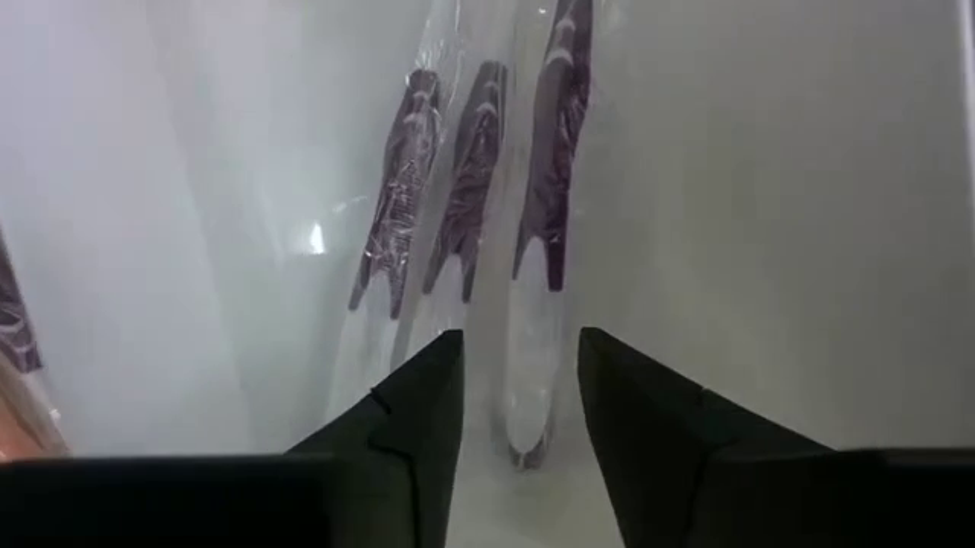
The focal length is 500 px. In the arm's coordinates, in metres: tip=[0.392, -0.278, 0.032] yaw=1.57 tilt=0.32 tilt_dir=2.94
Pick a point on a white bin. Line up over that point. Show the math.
White bin: at (792, 229)
Spot straight below the gripper: (519, 340)
Gap right in the picture ≈ 0.079 m
Gap up in the picture ≈ 0.029 m
Picture right, in the arm's axes = (cos(yaw), sin(yaw)) = (cos(1.57), sin(1.57)) = (0.001, 1.000)
Picture up, in the arm's axes = (-sin(yaw), cos(yaw)) = (-1.000, 0.001)
Move = gap right · picture right + gap up · picture up = 0.079 · (0.001, 1.000) + 0.029 · (-1.000, 0.001) = (-0.029, 0.079) m
Goal = tip + move = (0.392, -0.278) + (-0.029, 0.079) = (0.363, -0.199) m
Distance to move = √((-0.029)² + 0.079²) = 0.084 m
Lined up already (within 0.02 m)? 0.084 ≥ 0.02, so no
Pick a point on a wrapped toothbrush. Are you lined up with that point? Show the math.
Wrapped toothbrush: at (537, 229)
Spot straight below the gripper: (519, 340)
Gap right in the picture ≈ 0.003 m
Gap up in the picture ≈ 0.028 m
Picture right, in the arm's axes = (cos(yaw), sin(yaw)) = (cos(1.57), sin(1.57)) = (0.001, 1.000)
Picture up, in the arm's axes = (-sin(yaw), cos(yaw)) = (-1.000, 0.001)
Move = gap right · picture right + gap up · picture up = 0.003 · (0.001, 1.000) + 0.028 · (-1.000, 0.001) = (-0.028, 0.003) m
Goal = tip + move = (0.392, -0.278) + (-0.028, 0.003) = (0.364, -0.275) m
Distance to move = √((-0.028)² + 0.003²) = 0.028 m
Lined up (within 0.02 m)? 0.028 ≥ 0.02, so no
